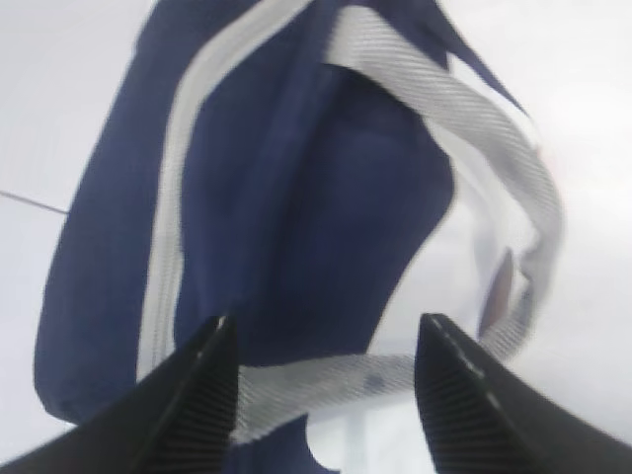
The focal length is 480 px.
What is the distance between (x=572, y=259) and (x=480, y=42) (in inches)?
7.40

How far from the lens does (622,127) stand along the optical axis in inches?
12.10

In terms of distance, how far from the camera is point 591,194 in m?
0.305

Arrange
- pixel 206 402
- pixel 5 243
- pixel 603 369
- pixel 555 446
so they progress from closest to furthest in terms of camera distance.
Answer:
pixel 555 446, pixel 206 402, pixel 603 369, pixel 5 243

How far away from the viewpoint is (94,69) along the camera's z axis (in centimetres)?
52.1

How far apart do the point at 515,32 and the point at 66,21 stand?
1.465ft

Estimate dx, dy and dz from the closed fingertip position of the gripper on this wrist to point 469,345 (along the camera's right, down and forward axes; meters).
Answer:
(0.028, -0.010, -0.021)

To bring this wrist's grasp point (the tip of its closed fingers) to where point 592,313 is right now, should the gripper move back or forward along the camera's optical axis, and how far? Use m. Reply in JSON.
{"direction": "forward", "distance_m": 0.164}

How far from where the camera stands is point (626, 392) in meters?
0.262

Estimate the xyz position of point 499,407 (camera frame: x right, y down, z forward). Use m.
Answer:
(0.029, 0.029, 0.077)

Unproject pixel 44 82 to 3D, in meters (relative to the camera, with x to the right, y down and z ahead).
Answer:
(-0.278, -0.142, 0.503)

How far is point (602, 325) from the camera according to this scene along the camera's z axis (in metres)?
0.279

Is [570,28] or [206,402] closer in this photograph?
[206,402]

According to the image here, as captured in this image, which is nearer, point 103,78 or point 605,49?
point 605,49

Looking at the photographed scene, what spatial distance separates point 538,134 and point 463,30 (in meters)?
0.122

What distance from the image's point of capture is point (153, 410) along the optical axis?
0.255 ft

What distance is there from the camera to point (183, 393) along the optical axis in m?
0.084

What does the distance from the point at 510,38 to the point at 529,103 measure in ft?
0.203

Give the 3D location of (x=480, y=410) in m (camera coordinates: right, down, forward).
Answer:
(0.027, 0.031, 0.079)

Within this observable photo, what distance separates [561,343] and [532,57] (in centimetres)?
20.4

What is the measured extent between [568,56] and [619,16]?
1.57 inches

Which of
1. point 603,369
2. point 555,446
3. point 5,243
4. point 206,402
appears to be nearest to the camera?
point 555,446

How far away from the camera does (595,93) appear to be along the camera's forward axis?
0.324 m

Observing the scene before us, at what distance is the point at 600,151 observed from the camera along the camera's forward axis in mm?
310

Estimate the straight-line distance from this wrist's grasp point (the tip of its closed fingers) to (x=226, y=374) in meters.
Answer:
0.025

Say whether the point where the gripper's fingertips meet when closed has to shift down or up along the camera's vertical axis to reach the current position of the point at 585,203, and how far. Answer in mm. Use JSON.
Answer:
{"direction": "up", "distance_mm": 46}

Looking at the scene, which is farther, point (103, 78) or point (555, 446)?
point (103, 78)
